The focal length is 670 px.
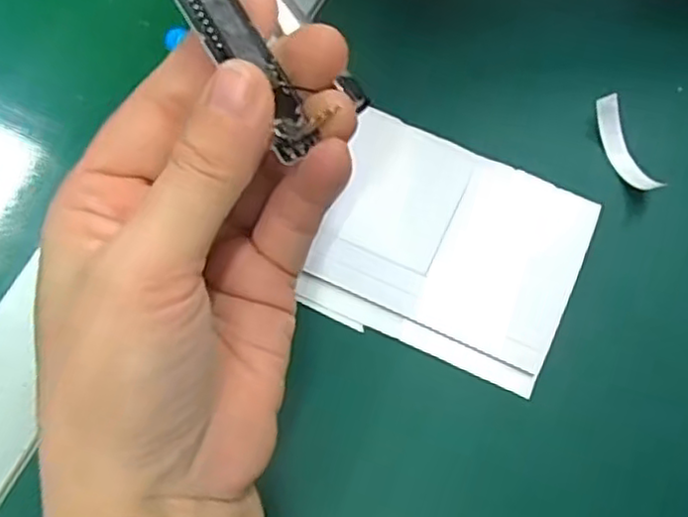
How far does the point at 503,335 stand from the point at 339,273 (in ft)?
0.21

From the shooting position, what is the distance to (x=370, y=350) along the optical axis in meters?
0.24

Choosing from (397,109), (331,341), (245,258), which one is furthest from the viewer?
(397,109)

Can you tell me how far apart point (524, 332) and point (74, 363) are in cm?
15.3

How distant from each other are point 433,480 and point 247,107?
158mm

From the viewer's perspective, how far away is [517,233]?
25.2 cm

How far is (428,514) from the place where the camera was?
0.791 ft

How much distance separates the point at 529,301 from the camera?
0.24 meters

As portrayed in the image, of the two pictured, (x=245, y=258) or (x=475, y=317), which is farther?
(x=475, y=317)

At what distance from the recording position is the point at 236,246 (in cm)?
19.3

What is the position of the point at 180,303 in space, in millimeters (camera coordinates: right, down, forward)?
(-36, 10, 151)

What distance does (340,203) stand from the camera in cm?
25.4

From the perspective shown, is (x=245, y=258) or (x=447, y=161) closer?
(x=245, y=258)

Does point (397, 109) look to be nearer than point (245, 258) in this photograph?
No

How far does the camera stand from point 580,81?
277mm

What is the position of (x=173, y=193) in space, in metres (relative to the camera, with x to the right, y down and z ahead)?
(-0.037, -0.014, 0.150)

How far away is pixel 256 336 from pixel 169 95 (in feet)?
0.22

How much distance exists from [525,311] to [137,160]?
0.14 metres

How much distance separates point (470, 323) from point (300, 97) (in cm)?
10.8

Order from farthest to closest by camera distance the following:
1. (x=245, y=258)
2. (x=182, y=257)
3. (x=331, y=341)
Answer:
(x=331, y=341) > (x=245, y=258) > (x=182, y=257)

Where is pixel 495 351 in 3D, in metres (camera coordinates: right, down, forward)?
(0.054, 0.033, 0.234)

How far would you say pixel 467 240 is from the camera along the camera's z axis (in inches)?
9.89

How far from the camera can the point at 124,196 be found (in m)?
0.18
